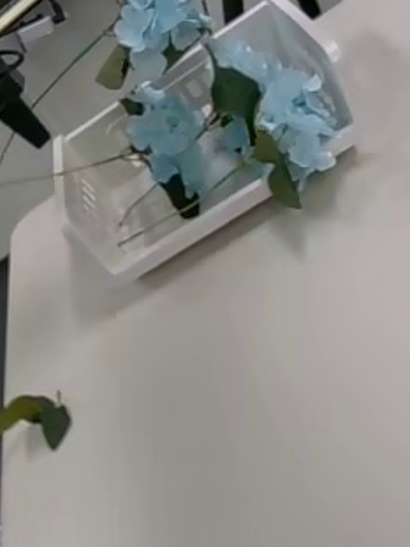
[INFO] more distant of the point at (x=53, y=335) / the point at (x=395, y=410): The point at (x=53, y=335)
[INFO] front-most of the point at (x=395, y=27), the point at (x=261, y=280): The point at (x=261, y=280)
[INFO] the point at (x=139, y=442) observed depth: 26.3 inches
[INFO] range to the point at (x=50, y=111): 98.9 inches
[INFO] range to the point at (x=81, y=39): 94.7 inches
